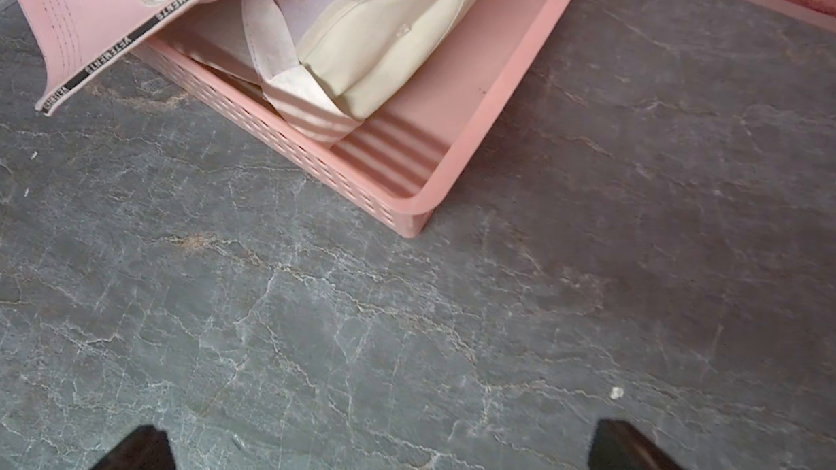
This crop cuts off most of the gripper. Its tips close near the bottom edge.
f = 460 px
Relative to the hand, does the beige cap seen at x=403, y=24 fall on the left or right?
Right.
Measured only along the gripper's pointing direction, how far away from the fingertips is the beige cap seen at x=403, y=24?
21.8 centimetres.
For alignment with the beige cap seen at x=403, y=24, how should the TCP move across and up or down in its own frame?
1.4 centimetres to the right / 4.9 centimetres up.
